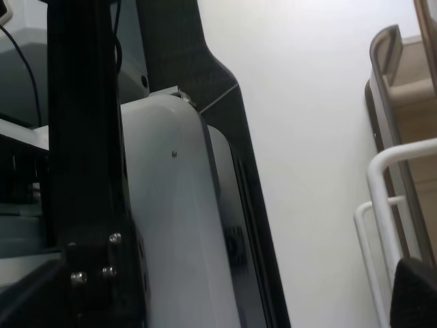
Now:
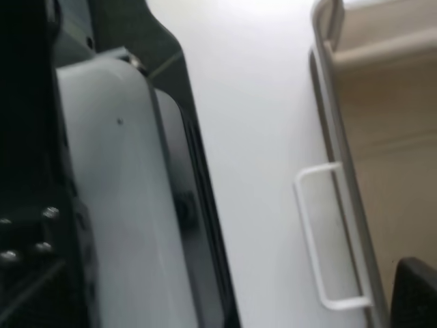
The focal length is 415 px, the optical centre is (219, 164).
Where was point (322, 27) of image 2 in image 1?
[380, 62]
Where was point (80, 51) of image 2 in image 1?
[136, 90]
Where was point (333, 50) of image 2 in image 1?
[390, 85]
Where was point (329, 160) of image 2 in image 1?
[389, 195]
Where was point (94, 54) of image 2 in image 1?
[148, 93]
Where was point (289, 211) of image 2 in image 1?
[347, 246]
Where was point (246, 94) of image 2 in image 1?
[301, 127]
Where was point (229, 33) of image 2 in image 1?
[284, 69]
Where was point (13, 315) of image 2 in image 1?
on the gripper
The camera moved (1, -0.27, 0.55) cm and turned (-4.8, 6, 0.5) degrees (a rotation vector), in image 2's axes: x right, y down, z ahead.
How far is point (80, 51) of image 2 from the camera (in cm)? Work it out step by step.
Match in image 1: (136, 90)
Lens distortion: small
Corrected for the turn = (136, 90) rotated by (4.8, -6, -0.5) degrees = (87, 52)
Shift in x = 87 - 80 = 7 px, too small to triangulate
Depth ≈ 95.8 cm
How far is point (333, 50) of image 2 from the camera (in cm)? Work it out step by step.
Match in image 1: (390, 85)
Lens distortion: small
Corrected for the turn = (390, 85) rotated by (4.8, -6, -0.5) degrees = (343, 51)
Shift in x = 343 - 333 = 10 px
Pixels from centre = 343 - 219 = 124 px
Depth = (focal length · move right - pixels from centre · move ahead) / shift = (415 · 1 - 124 · 0.55) / 10 = (415 - 68.2) / 10 = 346.8 / 10 = 34.7 cm
